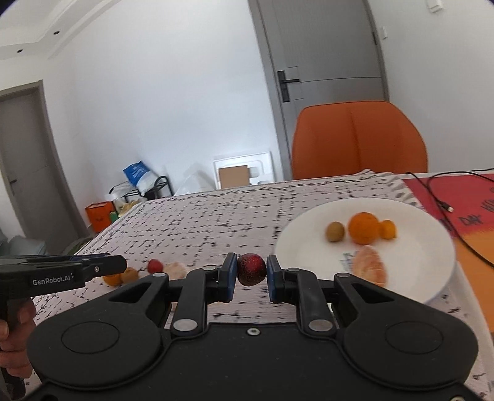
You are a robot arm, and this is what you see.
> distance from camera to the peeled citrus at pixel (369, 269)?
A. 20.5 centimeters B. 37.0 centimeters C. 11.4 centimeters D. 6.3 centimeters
A
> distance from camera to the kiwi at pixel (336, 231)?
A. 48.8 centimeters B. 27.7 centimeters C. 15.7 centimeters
B
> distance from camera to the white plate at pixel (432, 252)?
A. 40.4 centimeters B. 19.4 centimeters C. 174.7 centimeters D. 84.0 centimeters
B
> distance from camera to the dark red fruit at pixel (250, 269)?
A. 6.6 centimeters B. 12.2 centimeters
B
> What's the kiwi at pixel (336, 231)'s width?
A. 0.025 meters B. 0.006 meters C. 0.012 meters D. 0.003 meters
A
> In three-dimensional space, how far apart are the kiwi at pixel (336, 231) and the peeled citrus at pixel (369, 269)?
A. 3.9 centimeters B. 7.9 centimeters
B
